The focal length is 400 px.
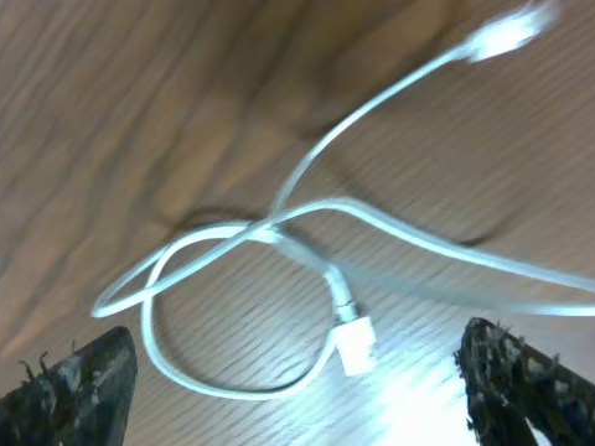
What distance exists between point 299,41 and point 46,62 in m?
0.117

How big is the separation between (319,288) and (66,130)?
0.457 feet

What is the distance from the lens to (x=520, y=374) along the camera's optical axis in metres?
0.078

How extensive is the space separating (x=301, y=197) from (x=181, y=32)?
88 mm

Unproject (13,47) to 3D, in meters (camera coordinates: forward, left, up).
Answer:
(0.180, 0.131, 0.081)

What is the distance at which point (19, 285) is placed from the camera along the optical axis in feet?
0.670

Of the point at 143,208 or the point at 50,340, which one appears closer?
the point at 143,208

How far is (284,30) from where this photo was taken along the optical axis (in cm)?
16.6

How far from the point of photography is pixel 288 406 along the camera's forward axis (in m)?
0.199

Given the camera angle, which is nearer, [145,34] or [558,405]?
[558,405]

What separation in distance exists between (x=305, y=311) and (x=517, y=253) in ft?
0.315

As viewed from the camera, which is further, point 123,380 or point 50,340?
point 50,340

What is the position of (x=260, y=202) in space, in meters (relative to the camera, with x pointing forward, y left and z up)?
(0.181, 0.017, 0.009)

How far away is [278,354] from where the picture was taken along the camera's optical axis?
19.4 centimetres

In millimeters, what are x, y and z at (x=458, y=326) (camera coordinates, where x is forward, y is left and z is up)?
(182, -72, -47)

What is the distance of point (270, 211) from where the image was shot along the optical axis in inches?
7.14

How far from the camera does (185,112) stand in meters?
0.177

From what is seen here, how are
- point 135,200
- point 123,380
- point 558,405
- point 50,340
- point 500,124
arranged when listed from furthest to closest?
point 50,340
point 135,200
point 500,124
point 123,380
point 558,405

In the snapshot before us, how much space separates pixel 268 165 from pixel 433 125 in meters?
0.071

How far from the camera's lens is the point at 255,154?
0.581 feet

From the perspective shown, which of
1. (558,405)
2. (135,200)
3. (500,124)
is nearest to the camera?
(558,405)

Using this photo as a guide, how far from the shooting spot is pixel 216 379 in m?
0.201

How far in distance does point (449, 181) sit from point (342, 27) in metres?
0.077
